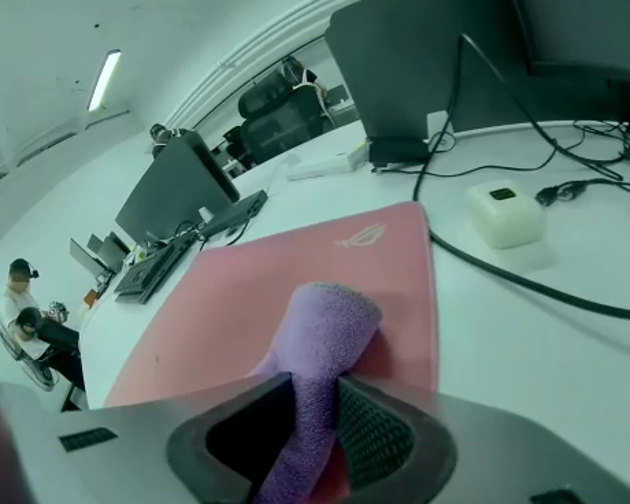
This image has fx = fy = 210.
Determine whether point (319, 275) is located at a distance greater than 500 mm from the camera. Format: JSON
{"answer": false}

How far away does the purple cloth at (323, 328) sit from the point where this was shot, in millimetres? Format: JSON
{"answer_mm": 103}

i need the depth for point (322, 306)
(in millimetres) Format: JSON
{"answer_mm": 108}

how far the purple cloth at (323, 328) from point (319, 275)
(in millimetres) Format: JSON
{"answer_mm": 99}

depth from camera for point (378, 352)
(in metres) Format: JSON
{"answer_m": 0.121}

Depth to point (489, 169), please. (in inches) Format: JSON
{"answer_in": 7.9}

